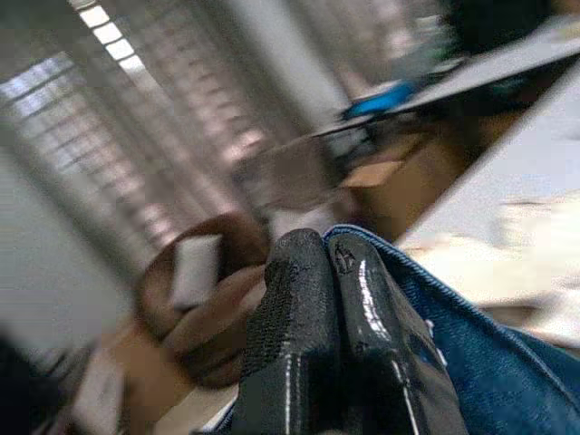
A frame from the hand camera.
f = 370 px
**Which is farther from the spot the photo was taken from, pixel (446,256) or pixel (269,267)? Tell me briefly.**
Pixel (446,256) is deeper.

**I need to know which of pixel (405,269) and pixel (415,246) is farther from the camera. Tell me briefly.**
I think pixel (415,246).

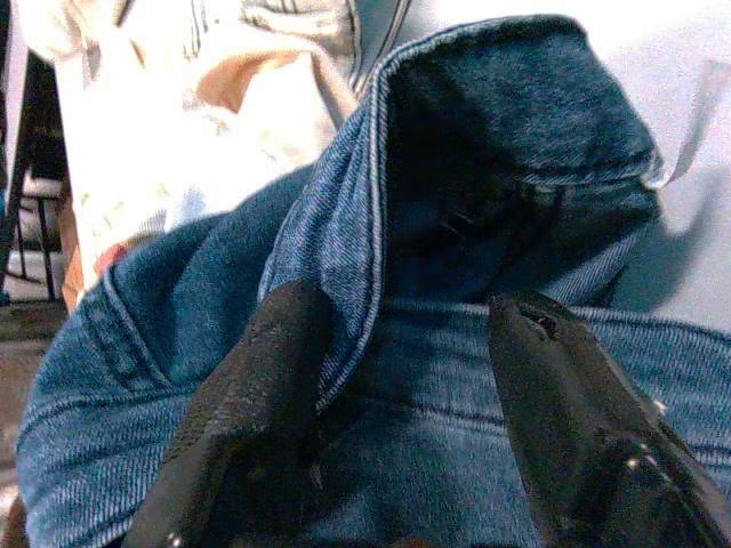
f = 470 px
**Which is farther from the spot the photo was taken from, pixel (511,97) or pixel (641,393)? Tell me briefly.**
Pixel (511,97) is deeper.

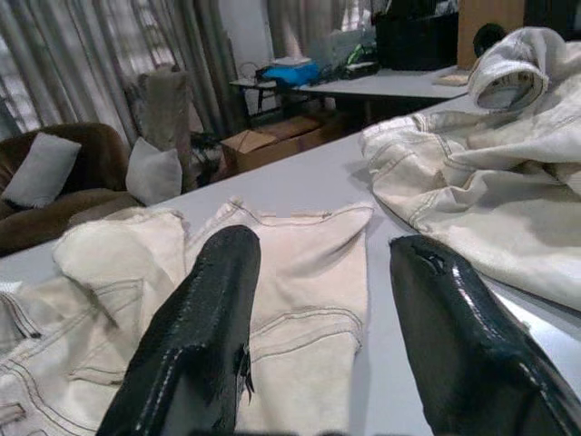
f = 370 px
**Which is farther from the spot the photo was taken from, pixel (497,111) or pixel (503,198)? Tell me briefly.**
Pixel (497,111) is deeper.

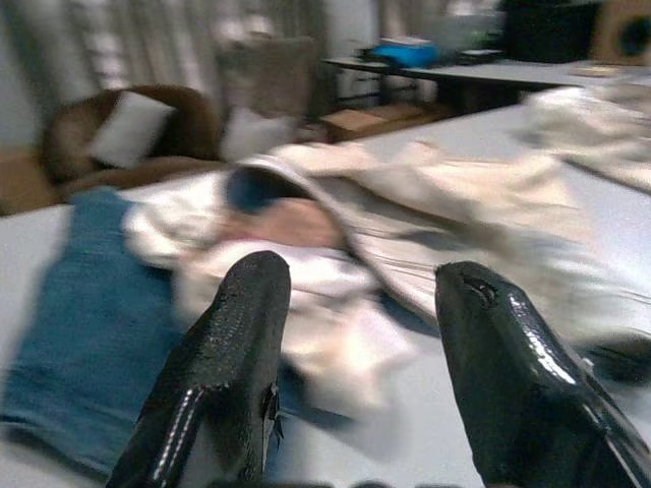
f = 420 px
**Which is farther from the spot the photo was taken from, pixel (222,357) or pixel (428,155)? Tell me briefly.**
Pixel (428,155) is deeper.

